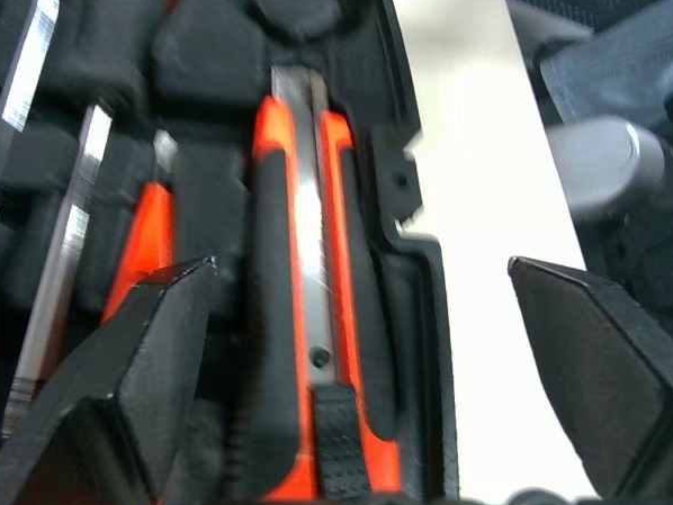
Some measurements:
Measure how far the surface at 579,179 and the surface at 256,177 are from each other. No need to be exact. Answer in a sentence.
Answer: I'd say 0.31m.
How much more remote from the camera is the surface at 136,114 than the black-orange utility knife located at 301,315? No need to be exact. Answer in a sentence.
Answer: It's 0.02m farther away.
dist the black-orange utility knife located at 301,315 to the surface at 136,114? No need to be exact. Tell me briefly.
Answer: Looks like 0.08m.
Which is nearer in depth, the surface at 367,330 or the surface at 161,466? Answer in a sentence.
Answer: The nearer one is the surface at 161,466.
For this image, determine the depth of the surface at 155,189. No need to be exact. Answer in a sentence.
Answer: It's roughly 0.12m from the lens.
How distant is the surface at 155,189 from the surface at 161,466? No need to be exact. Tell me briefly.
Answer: Around 0.07m.
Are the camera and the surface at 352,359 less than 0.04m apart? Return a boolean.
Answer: false
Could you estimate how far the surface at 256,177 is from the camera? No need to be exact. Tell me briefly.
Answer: 0.12m.
